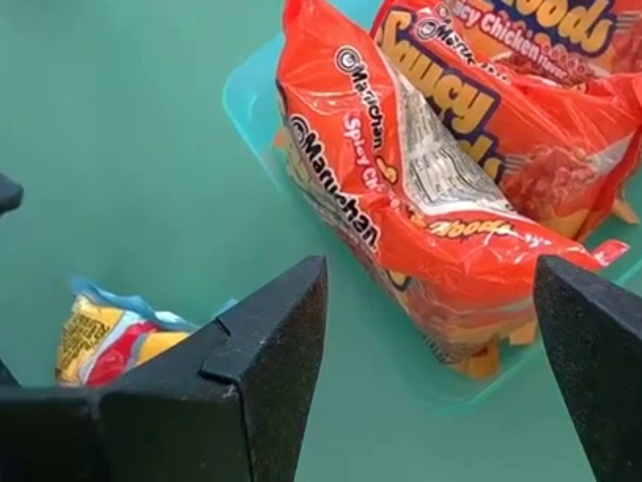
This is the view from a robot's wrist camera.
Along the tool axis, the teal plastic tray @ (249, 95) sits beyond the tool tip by 15 centimeters.
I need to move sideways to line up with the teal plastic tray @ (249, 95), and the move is 8 centimeters to the left.
